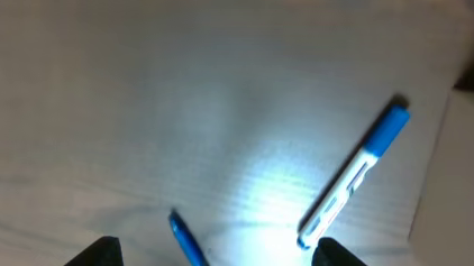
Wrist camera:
The side of the gripper that the blue pen at column 382, row 137 is on is the right.
The distance from the camera to the blue pen at column 382, row 137 is 10.3 inches.
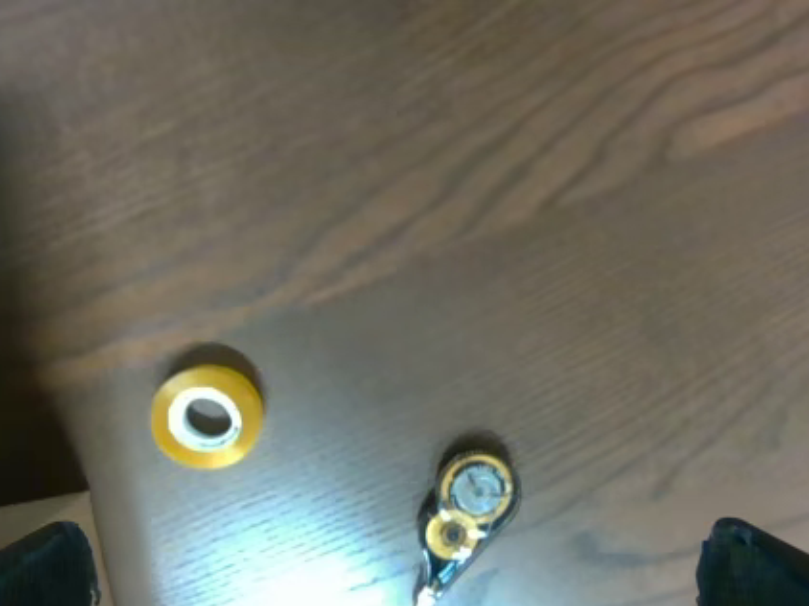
The side of the gripper that the yellow tape roll at column 208, row 451 is on is the left.
The distance from the camera to the yellow tape roll at column 208, row 451 is 12.9 inches.
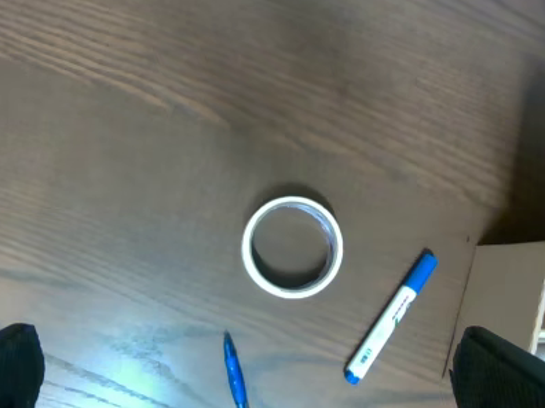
The side of the gripper that the blue pen at column 425, row 265 is on is the right.
The distance from the camera to the blue pen at column 425, row 265 is 16.5 inches.
